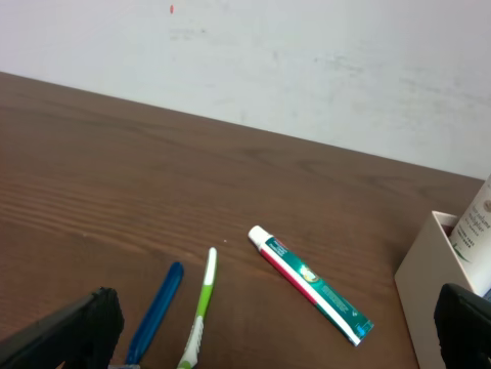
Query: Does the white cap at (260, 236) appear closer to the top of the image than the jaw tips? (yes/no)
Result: Yes.
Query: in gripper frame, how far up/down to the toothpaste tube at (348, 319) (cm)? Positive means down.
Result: 15.8
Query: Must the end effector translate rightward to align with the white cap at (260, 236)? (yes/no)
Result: No.
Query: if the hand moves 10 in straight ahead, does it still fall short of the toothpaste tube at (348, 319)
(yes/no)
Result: No.
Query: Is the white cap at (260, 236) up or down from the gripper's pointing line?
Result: down
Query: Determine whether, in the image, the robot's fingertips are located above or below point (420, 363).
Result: Above.
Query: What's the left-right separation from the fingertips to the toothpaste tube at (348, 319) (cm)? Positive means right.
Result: 6.8
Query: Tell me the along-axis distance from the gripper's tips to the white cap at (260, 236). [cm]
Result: 21.2
